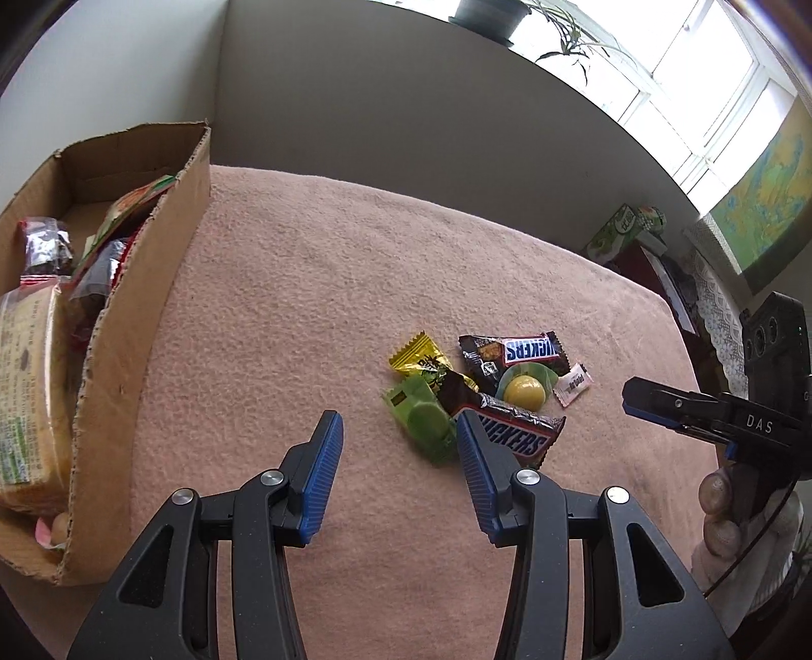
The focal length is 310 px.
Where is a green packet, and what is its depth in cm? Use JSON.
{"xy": [412, 404], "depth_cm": 15.4}
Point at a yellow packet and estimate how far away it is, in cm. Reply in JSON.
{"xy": [421, 356], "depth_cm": 17.4}
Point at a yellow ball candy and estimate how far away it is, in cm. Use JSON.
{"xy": [526, 393], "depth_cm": 17.1}
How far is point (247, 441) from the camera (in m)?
0.126
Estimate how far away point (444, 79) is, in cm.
46.3
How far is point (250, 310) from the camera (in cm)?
16.0
